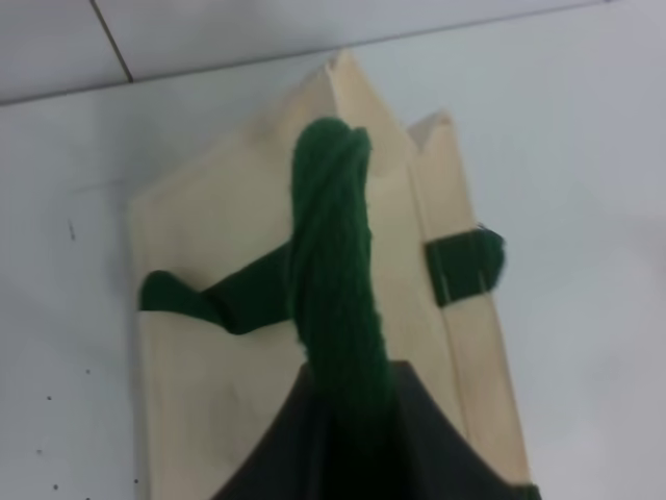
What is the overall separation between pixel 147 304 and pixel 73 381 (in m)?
0.07

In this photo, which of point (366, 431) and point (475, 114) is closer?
point (366, 431)

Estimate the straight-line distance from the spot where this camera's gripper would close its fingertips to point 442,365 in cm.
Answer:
33.0

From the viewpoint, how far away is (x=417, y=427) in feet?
0.31

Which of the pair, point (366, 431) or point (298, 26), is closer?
point (366, 431)

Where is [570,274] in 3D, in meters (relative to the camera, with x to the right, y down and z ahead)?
(0.173, 0.015, 0.473)

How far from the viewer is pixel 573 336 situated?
1.522 ft

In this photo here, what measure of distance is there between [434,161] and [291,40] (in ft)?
0.46

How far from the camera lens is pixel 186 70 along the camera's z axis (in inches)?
19.01

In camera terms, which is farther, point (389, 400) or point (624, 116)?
point (624, 116)

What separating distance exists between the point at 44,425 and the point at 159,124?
0.738 feet

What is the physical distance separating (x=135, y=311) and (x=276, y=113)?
176mm

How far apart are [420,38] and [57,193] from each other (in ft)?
0.98

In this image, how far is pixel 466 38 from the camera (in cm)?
50.7

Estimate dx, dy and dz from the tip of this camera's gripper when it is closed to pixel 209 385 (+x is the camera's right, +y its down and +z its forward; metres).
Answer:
(-0.091, 0.059, 0.306)

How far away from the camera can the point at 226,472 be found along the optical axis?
0.42 m

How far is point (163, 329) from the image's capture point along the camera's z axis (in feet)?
1.44

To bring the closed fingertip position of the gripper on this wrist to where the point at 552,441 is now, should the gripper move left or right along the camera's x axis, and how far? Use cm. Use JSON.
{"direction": "right", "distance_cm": 14.7}

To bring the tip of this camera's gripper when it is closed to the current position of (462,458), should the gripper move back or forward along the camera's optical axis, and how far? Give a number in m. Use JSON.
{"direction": "back", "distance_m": 0.037}

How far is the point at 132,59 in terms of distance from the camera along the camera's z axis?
459 mm

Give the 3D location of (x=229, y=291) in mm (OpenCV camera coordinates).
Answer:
(-74, 25, 430)

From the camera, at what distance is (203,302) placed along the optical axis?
431mm

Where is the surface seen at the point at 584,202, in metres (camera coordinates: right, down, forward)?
(0.187, -0.039, 0.485)

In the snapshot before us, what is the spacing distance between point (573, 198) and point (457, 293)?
0.398 feet

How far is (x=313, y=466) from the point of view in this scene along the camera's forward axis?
3.35 inches
